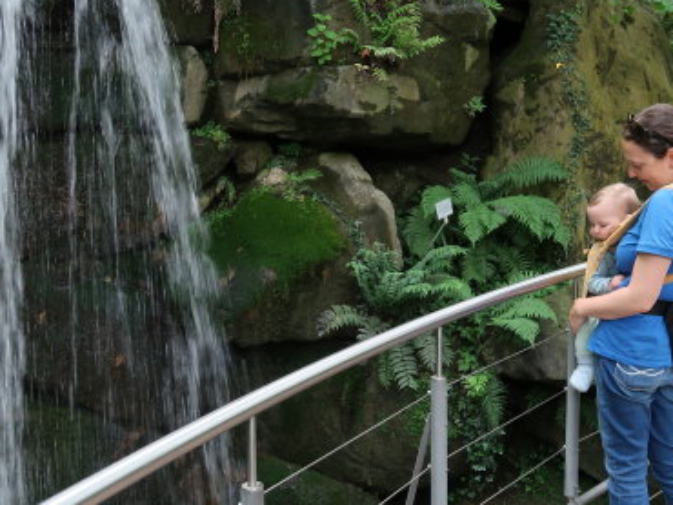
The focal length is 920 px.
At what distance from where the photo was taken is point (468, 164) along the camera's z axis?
785 centimetres

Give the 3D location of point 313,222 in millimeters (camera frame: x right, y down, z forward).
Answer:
(-167, -223, 6894)

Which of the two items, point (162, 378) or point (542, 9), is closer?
point (162, 378)

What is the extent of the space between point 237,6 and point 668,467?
5.05m

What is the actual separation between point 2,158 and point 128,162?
34.5 inches

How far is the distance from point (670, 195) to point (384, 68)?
14.8 feet

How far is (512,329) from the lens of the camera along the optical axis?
21.5 feet

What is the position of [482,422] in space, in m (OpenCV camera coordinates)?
(1.06, 1.23, 6.62)

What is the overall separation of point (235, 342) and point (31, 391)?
1.45 metres

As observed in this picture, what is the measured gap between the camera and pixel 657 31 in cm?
849

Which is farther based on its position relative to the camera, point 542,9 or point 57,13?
point 542,9

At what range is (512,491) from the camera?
6.78 m

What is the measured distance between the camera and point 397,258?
22.5 feet

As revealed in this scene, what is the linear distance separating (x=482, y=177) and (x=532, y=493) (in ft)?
8.75

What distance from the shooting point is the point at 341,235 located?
6875 millimetres

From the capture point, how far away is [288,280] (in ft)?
22.1

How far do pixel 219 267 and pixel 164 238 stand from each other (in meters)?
0.49

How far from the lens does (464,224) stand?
6961 mm

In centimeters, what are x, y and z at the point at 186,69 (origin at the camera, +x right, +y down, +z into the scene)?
(-115, -140, 716)

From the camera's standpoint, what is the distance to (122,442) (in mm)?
6725
